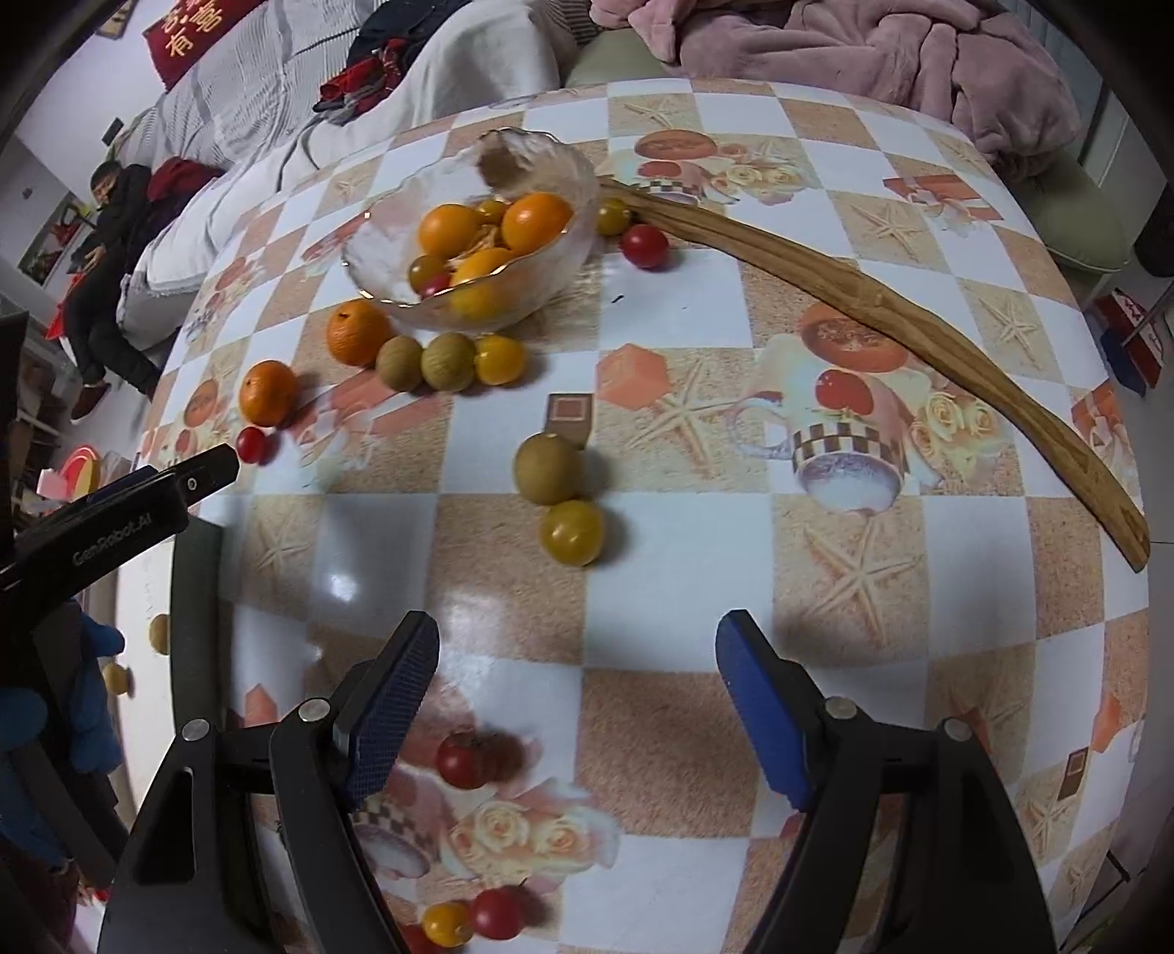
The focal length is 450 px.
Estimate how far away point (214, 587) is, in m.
0.20
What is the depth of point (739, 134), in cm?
21.2
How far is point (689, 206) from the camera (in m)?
0.19
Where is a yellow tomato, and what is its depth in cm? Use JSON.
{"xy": [499, 356], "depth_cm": 17.7}
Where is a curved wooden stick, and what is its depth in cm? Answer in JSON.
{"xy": [853, 293], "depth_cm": 15.9}
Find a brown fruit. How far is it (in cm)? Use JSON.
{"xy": [548, 465], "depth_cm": 15.2}
